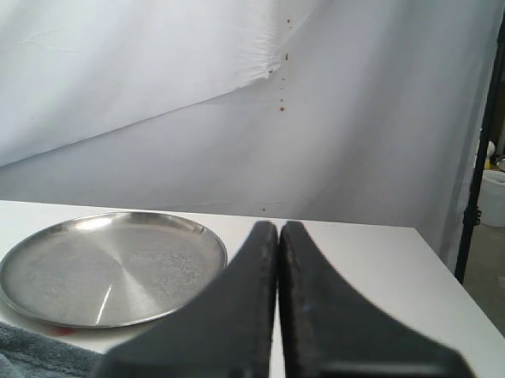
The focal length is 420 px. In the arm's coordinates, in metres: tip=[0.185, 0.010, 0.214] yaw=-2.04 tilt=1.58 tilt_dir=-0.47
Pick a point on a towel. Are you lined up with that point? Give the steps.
Towel: at (29, 354)
Going straight down, the gripper lands: below the picture
Offset right in the picture: about -0.188 m
Offset up in the picture: about 0.191 m
Picture right, in the arm's axes = (cos(yaw), sin(yaw)) = (cos(-2.04), sin(-2.04)) = (-0.452, -0.892)
Picture up, in the arm's axes = (-sin(yaw), cos(yaw)) = (0.892, -0.452)
Move = offset right * picture right + offset up * picture up = -0.188 * (-0.452, -0.892) + 0.191 * (0.892, -0.452) = (0.255, 0.081) m
Target = tip + move = (0.185, 0.010) + (0.255, 0.081) = (0.440, 0.091) m
Distance to move = sqrt(0.255^2 + 0.081^2) = 0.268 m
Lined up (within 0.02 m)? 0.268 >= 0.02, so no
